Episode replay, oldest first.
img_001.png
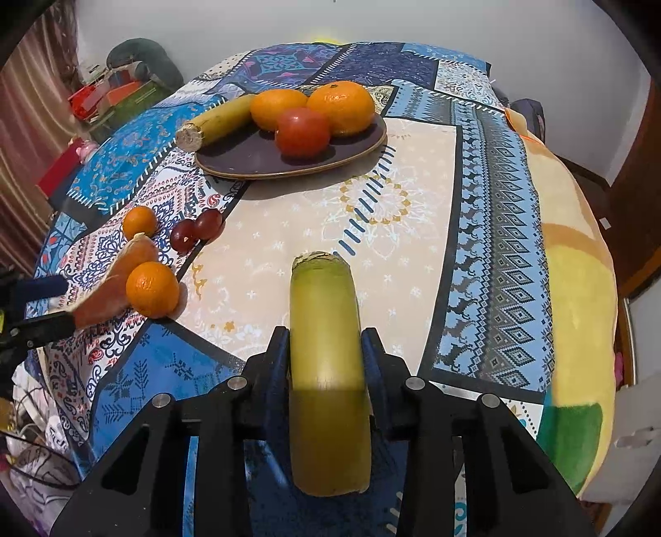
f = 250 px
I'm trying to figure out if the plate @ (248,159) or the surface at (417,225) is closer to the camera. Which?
surface at (417,225)
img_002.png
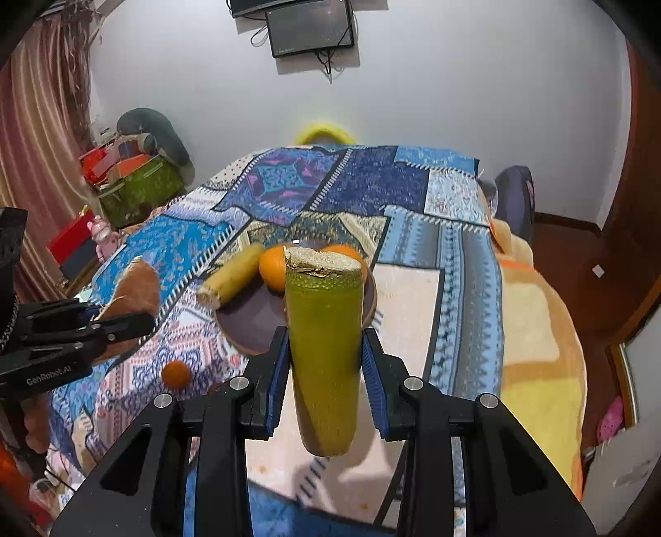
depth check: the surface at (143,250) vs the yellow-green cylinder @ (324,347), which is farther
surface at (143,250)
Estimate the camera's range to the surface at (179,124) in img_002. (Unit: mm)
1207
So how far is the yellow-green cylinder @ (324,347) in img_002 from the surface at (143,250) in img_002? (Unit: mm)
429
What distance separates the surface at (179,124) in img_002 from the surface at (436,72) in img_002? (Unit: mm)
1471
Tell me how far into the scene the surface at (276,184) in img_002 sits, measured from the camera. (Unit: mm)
510
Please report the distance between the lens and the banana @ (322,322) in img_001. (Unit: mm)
108
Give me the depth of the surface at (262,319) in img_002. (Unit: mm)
287
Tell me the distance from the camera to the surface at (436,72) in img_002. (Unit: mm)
838
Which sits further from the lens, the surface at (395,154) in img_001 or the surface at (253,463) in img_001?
surface at (395,154) in img_001
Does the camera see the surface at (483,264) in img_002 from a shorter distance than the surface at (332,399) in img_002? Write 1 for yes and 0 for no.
0
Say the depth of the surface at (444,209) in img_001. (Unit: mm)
171
